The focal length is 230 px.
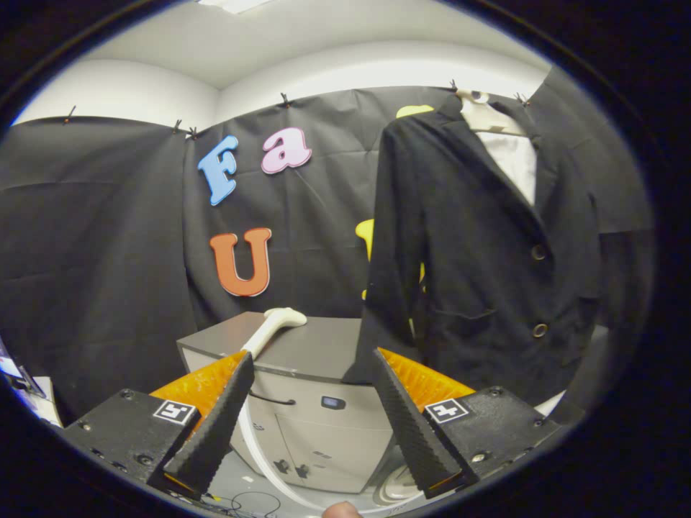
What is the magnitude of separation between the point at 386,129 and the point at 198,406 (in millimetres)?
478

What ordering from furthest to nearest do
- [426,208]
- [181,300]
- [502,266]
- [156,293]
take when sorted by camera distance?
[181,300] → [156,293] → [426,208] → [502,266]

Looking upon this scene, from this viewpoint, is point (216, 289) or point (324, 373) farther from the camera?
point (216, 289)

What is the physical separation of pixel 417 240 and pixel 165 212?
0.97m

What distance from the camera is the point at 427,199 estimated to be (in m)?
0.31

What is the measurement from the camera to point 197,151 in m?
0.84

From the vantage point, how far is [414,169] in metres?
0.33

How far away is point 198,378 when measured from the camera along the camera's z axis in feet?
0.29

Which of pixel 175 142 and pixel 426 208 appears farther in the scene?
pixel 175 142

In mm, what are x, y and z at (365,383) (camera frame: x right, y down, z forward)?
(36, 213, 301)

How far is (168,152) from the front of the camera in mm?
712

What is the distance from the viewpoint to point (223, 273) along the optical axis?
0.86 meters

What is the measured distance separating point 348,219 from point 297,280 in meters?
0.31

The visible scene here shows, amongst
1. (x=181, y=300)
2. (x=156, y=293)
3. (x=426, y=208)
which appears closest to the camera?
(x=426, y=208)

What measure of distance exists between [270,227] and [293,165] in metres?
0.28

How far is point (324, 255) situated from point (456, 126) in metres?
0.62

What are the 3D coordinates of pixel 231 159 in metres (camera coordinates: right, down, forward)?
(-0.470, -0.495, 0.814)

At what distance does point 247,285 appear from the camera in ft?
2.78

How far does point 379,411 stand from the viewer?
0.999 ft

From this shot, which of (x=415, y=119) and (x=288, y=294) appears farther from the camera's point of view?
(x=288, y=294)

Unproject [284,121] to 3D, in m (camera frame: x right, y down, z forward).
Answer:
(-0.230, -0.667, 0.781)

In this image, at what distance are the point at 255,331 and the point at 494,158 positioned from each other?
2.078 ft

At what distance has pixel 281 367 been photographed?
335 millimetres
